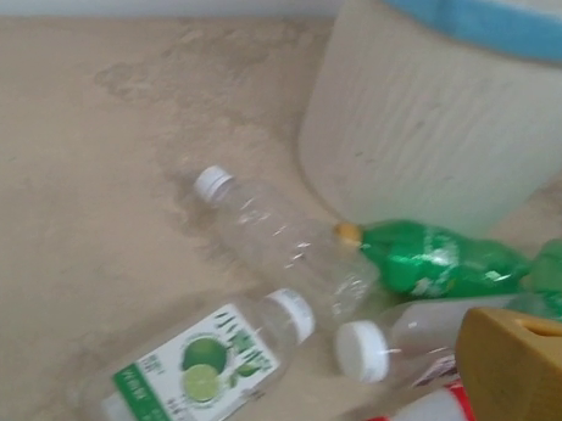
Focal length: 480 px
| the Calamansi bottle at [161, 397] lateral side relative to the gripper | left |
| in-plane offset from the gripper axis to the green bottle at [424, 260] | right: 16 cm, down: 16 cm |
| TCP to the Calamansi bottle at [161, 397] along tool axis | 12 cm |
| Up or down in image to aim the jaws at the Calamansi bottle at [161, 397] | down |
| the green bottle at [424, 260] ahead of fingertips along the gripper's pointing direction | 23 cm |
